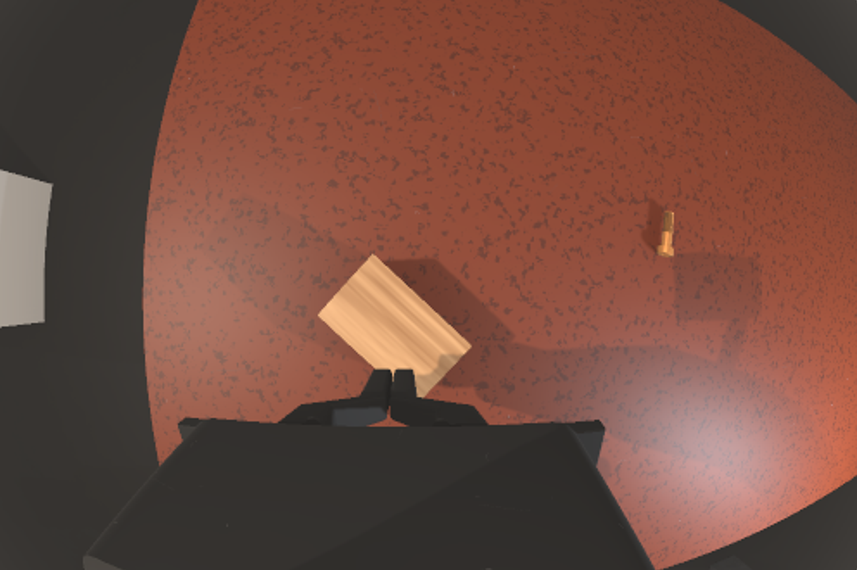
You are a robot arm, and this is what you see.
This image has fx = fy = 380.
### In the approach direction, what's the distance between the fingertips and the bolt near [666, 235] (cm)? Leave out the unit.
9.6

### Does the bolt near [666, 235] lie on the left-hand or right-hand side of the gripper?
right

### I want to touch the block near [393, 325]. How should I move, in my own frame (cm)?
left 0.3, up 1.0, forward 4.0

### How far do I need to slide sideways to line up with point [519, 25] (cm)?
right 8.1

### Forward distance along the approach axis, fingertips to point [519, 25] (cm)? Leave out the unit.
13.3

